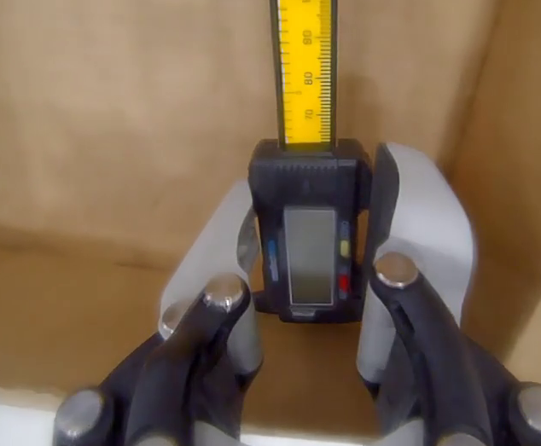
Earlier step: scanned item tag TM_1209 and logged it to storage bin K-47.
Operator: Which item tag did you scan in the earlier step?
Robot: TM_1209
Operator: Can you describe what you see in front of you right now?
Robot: My two gripper fingers, with pale grey pads and dark linkages, are on either side of a black digital caliper with a yellow scale. Behind it are plain brown surfaces that look like the inside of a cardboard box. A strip of white shows along the bottom edge of the view.
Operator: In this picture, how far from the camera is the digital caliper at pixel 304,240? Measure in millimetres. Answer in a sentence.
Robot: Its depth is about 119 mm.
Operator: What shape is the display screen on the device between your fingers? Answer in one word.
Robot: Rectangular
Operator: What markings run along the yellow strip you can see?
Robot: Black graduation lines and numbers
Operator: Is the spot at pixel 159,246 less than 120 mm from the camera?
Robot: no
